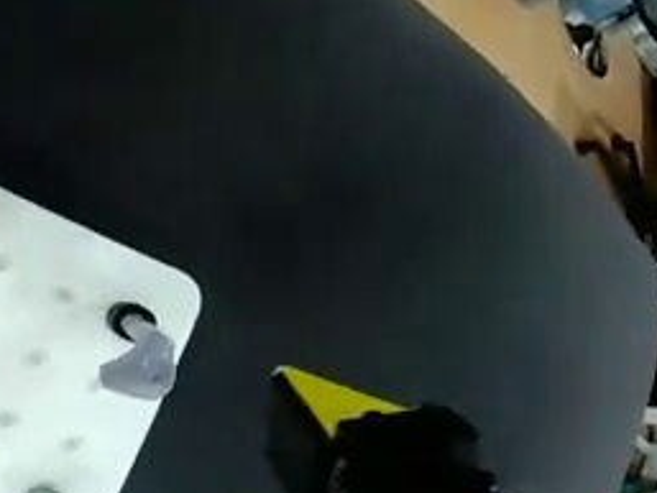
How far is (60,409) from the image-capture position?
135mm

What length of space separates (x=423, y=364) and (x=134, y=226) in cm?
12.9

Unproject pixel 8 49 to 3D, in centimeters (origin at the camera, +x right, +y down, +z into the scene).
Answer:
(-9.5, -6.1, 13.6)

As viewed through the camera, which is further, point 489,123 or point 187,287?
point 489,123

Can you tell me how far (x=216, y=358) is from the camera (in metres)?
0.168

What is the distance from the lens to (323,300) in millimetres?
193

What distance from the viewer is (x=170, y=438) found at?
158 mm

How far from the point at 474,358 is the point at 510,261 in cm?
5.0

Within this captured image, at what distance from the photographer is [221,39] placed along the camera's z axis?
0.178m

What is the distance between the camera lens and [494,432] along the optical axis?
0.247m

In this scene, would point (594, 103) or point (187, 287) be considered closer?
point (187, 287)

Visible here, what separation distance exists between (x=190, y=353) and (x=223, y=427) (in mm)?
28

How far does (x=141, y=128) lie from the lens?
0.159 m

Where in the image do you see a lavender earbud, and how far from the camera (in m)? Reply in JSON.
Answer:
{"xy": [139, 358], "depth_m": 0.118}

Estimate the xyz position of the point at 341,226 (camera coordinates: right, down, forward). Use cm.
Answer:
(0.5, -0.7, 19.9)

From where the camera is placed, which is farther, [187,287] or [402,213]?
[402,213]

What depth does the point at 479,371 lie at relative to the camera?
0.239 metres

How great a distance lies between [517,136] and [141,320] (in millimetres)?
215
